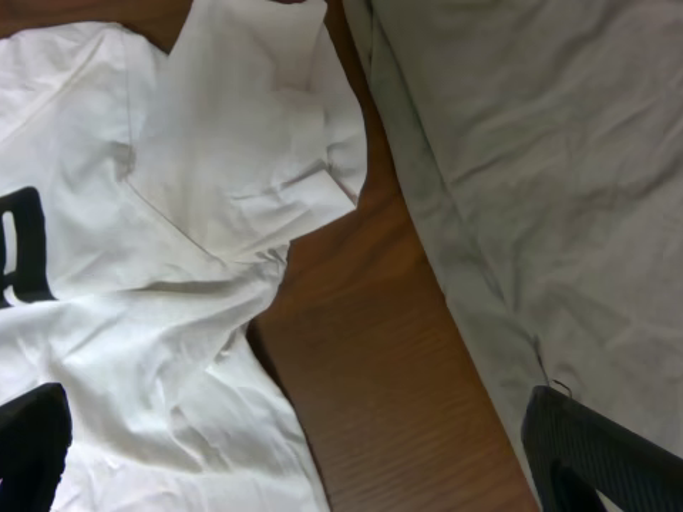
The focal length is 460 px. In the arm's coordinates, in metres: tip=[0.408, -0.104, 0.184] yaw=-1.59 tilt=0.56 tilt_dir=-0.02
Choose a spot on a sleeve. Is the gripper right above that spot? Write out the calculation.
Sleeve: pixel (256, 128)
Going straight down, the gripper lands at: (294, 351)
Error right in the image ≈ -0.026 m
Error up in the image ≈ 0.140 m
Image right, in the arm's axes = (cos(yaw), sin(yaw)) = (cos(-1.59), sin(-1.59)) = (-0.019, -1.000)
Image up, in the arm's axes = (-sin(yaw), cos(yaw)) = (1.000, -0.019)
Move = error right × image right + error up × image up = -0.026 × (-0.019, -1.000) + 0.140 × (1.000, -0.019) = (0.140, 0.023) m
Target = tip + move = (0.408, -0.104) + (0.140, 0.023) = (0.548, -0.081) m
Length of the move = √(0.140² + 0.023²) = 0.142 m
Lined up (within 0.02 m)? 0.142 ≥ 0.02, so no
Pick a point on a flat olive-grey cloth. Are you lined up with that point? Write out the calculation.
Flat olive-grey cloth: pixel (585, 171)
Going straight down, the gripper lands at: (294, 351)
Error right in the image ≈ 0.182 m
Error up in the image ≈ 0.114 m
Image right, in the arm's axes = (cos(yaw), sin(yaw)) = (cos(-1.59), sin(-1.59)) = (-0.019, -1.000)
Image up, in the arm's axes = (-sin(yaw), cos(yaw)) = (1.000, -0.019)
Move = error right × image right + error up × image up = 0.182 × (-0.019, -1.000) + 0.114 × (1.000, -0.019) = (0.111, -0.184) m
Target = tip + move = (0.408, -0.104) + (0.111, -0.184) = (0.519, -0.288) m
Length of the move = √(0.111² + (-0.184)²) = 0.215 m
Lined up (within 0.02 m)? 0.215 ≥ 0.02, so no
